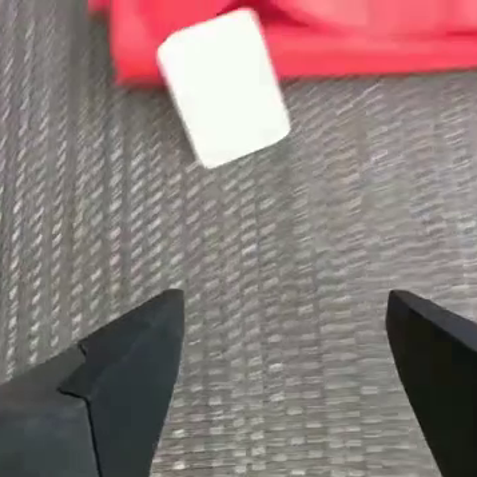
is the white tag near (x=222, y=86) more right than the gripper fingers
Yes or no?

no

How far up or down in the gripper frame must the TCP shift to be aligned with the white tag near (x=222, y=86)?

up by 5.3 centimetres

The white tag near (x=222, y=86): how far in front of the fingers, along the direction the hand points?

9.2 centimetres

